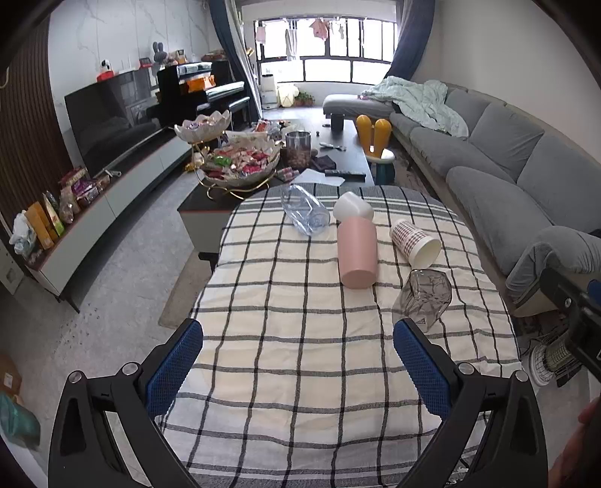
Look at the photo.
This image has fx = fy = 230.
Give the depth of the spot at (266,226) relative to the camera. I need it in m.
0.496 metres

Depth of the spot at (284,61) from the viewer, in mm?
3269 millimetres

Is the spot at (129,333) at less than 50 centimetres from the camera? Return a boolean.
False

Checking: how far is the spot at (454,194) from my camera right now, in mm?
960 millimetres

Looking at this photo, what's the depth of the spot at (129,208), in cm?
130.3 centimetres

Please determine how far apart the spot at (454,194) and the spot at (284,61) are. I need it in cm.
424.7 centimetres

